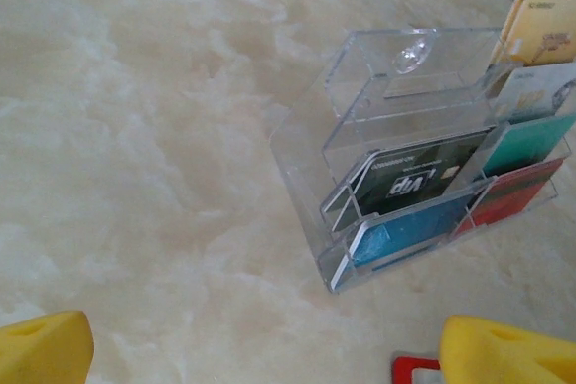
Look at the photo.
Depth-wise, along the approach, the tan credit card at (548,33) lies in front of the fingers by 17 centimeters.
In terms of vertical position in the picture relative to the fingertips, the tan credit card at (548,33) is further up.
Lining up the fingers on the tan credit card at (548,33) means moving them 16 centimeters right and 6 centimeters up.
